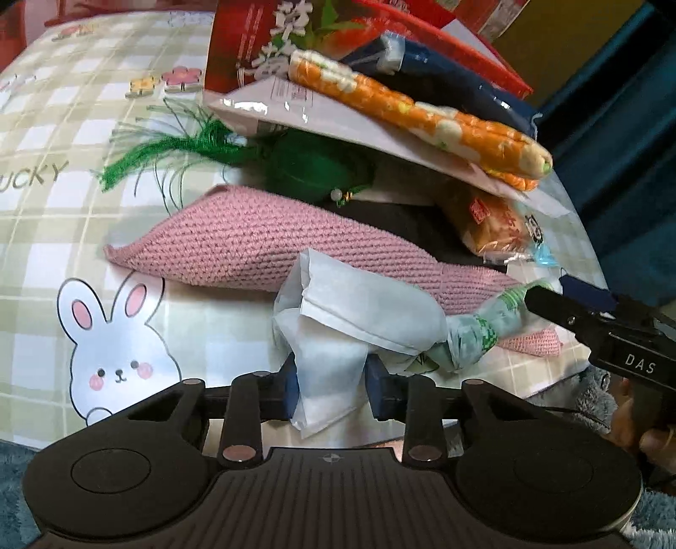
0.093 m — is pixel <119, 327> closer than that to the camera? Nope.
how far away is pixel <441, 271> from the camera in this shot 0.20 m.
